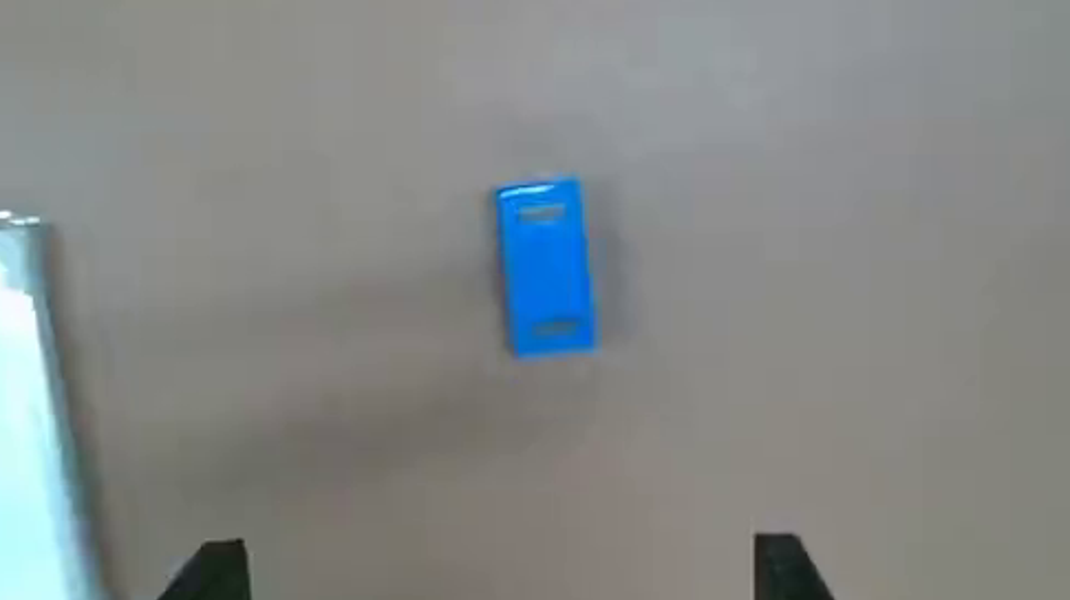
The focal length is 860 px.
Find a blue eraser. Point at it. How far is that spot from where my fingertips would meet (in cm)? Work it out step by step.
Where the fingertips would meet: pixel (509, 541), depth ≈ 15.6 cm
Blue eraser: pixel (550, 316), depth ≈ 53.6 cm
Forward = object depth - fingertip depth = 53.6 - 15.6 = 38.0 cm
Right of the fingertips ≈ 0.5 cm
Down from the fingertips ≈ -0.8 cm
Total distance = sqrt(forward^2 + right^2 + down^2) = sqrt(38.0^2 + 0.5^2 + (-0.8)^2) = 38.0 cm
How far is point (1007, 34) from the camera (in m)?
0.55
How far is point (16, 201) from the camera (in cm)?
56.4
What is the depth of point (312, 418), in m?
0.58
